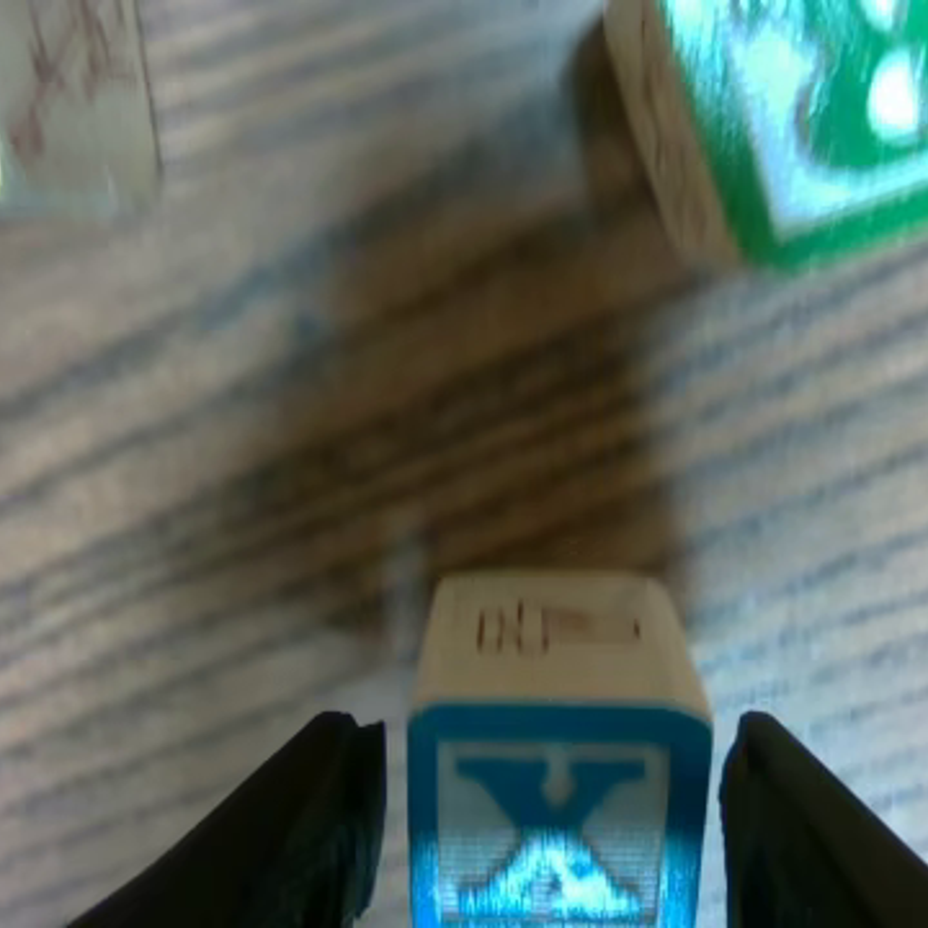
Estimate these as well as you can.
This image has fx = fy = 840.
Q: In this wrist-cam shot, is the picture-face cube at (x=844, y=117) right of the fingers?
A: yes
